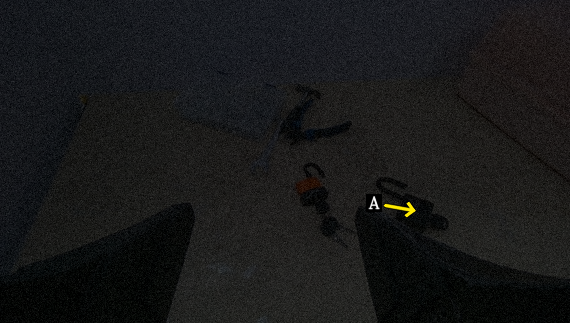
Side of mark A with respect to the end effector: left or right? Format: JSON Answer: {"value": "right"}
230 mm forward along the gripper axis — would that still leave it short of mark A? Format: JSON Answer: {"value": false}
